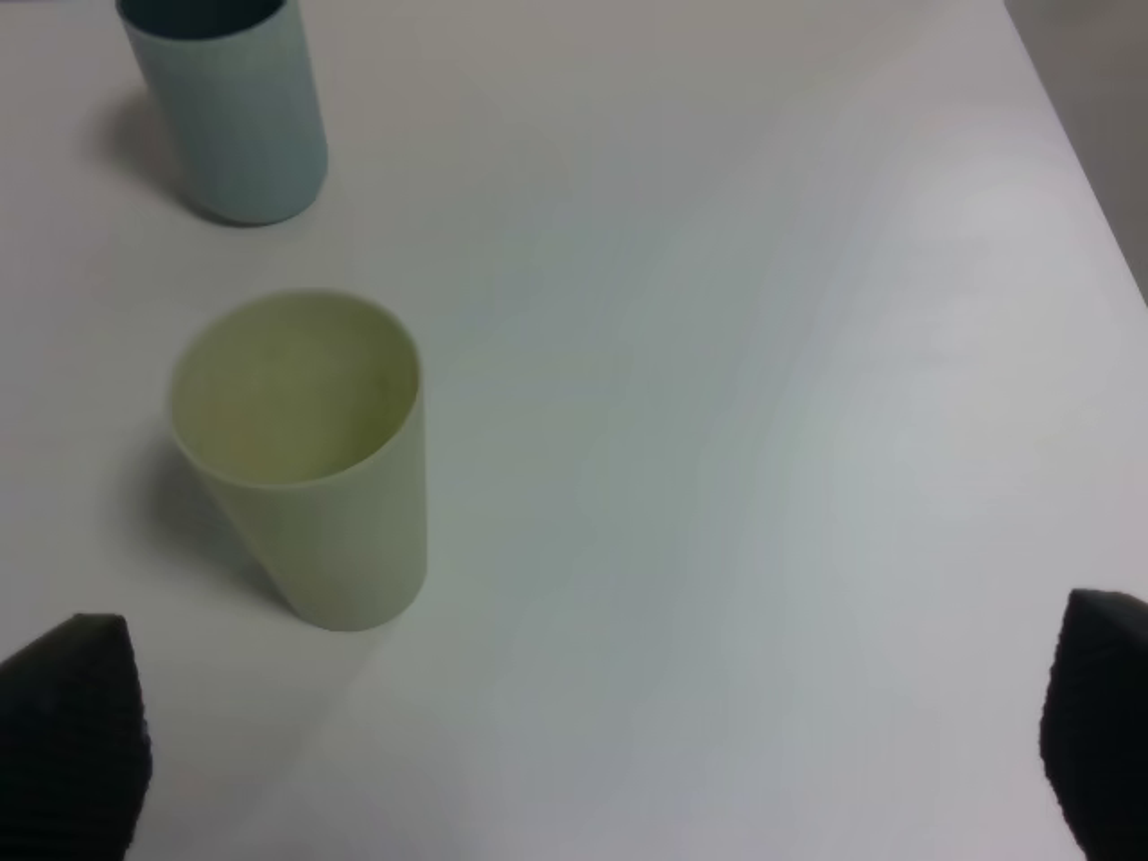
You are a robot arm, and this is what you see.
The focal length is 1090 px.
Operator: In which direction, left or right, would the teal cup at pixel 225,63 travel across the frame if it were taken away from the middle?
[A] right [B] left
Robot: B
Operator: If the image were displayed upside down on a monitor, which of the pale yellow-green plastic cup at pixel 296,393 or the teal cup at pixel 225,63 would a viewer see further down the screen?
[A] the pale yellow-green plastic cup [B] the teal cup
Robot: B
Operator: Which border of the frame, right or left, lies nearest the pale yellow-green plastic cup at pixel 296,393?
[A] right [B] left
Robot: B
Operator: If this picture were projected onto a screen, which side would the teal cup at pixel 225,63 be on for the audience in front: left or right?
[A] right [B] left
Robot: B
